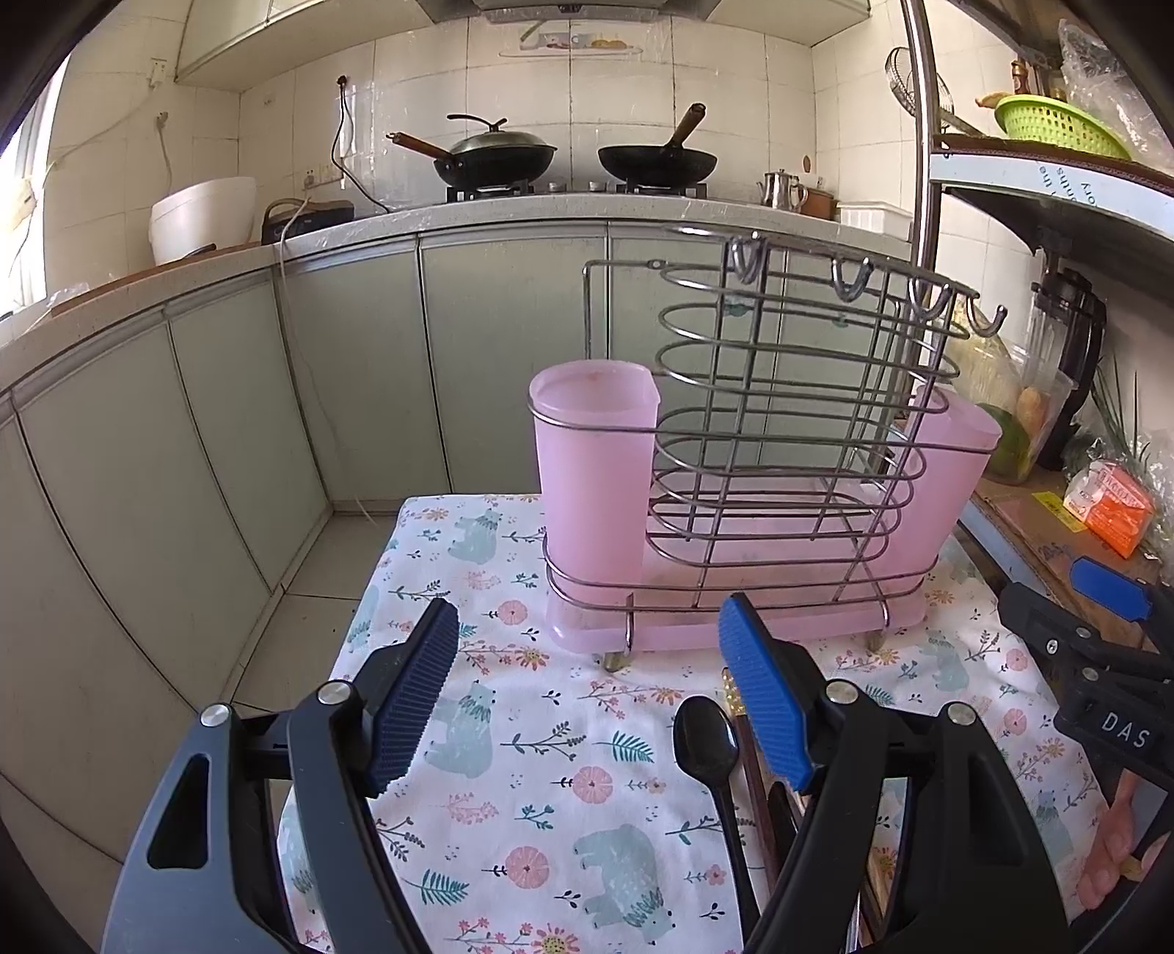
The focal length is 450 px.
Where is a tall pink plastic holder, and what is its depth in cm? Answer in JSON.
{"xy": [596, 475], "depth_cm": 20.0}
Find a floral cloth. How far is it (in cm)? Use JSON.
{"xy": [544, 823], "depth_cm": 17.5}
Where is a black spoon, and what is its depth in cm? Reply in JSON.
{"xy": [706, 753], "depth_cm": 19.6}
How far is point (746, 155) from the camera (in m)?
1.121
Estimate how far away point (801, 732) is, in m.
0.065
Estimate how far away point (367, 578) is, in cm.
96.2
